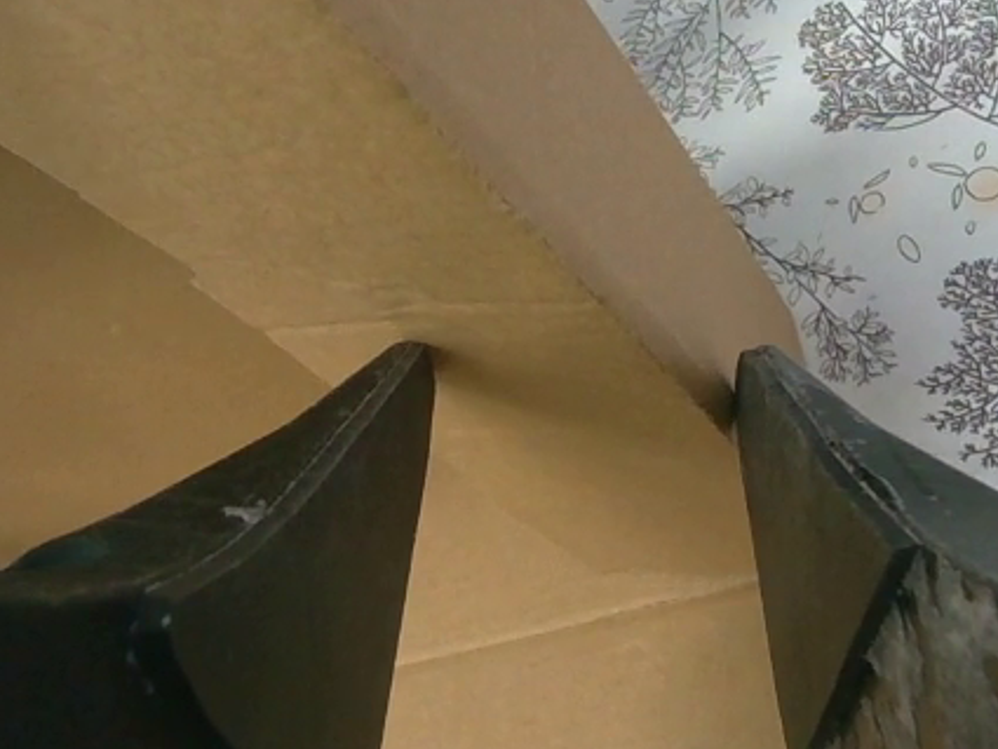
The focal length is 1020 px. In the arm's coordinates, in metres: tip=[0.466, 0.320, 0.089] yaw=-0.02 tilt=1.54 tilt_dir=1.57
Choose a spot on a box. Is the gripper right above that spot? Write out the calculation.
Box: pixel (118, 106)
Spot straight below the gripper: (582, 366)
Gap right in the image ~ -0.017 m
Gap up in the image ~ -0.002 m
Image right, in the arm's axes = (cos(yaw), sin(yaw)) = (cos(-0.02), sin(-0.02)) = (1.000, -0.020)
Image up, in the arm's axes = (-sin(yaw), cos(yaw)) = (0.020, 1.000)
Move = gap right * image right + gap up * image up = -0.017 * (1.000, -0.020) + (-0.002) * (0.020, 1.000) = (-0.017, -0.002) m
New position = tip + move = (0.466, 0.320) + (-0.017, -0.002) = (0.449, 0.318) m
Distance to move = sqrt((-0.017)**2 + (-0.002)**2) = 0.017 m
Lined up (within 0.02 m)? 0.017 < 0.02, so yes
